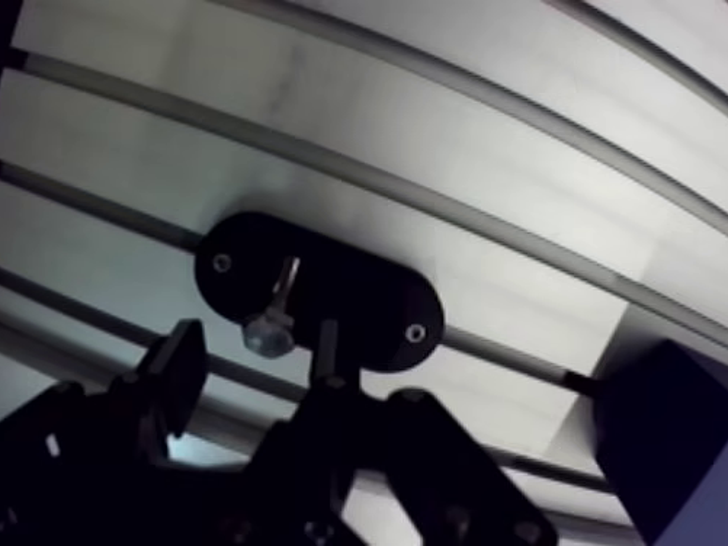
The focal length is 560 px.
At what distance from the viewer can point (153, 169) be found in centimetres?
21.2

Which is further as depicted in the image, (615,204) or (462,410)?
(462,410)

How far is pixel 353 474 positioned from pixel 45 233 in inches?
7.01

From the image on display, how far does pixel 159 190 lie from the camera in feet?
0.704

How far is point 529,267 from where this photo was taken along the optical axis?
0.228 metres

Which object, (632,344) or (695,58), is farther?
(632,344)

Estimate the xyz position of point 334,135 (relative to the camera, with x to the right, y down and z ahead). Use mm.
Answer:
(-11, -53, 210)

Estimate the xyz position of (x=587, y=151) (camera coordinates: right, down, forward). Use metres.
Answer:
(0.094, -0.051, 0.218)

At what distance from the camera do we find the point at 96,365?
238mm

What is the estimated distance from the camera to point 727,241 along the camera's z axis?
226 millimetres

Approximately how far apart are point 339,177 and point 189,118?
6.6 cm

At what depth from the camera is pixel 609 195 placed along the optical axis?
21.9 cm

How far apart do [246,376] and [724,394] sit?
0.207 metres

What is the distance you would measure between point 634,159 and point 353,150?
0.122 metres

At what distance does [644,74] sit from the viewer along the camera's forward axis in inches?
8.01

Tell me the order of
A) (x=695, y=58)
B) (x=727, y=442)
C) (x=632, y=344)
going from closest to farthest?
(x=727, y=442) < (x=695, y=58) < (x=632, y=344)

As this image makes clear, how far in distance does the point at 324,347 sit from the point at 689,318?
0.195 meters

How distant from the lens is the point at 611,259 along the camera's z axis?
8.93 inches

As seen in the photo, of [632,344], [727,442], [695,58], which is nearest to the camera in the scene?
[727,442]

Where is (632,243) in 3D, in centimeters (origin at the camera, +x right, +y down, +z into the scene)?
(11.8, -1.4, 22.5)

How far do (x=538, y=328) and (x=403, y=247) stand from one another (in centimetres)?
7.1

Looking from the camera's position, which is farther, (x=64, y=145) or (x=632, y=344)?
(x=632, y=344)

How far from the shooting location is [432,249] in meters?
0.225
